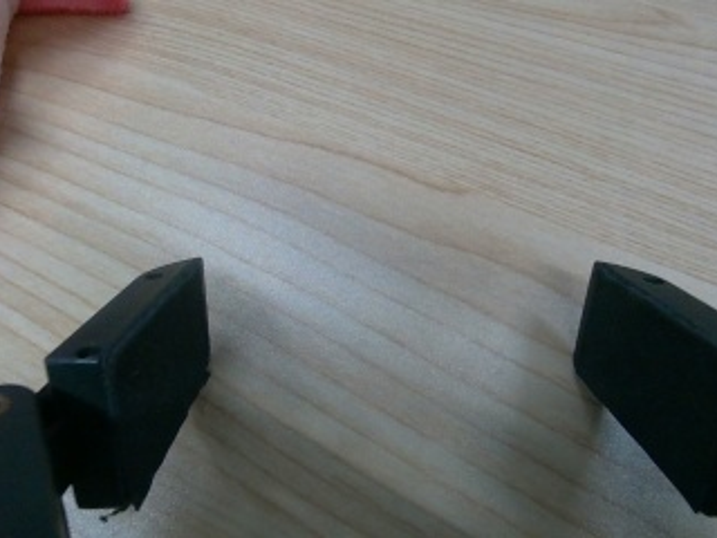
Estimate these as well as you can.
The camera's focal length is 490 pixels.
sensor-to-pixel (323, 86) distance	14.0 cm
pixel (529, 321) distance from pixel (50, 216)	11.7 cm
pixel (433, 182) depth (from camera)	12.4 cm
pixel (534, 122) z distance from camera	13.5 cm
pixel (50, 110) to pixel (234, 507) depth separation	4.5 cm
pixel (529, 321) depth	10.7 cm
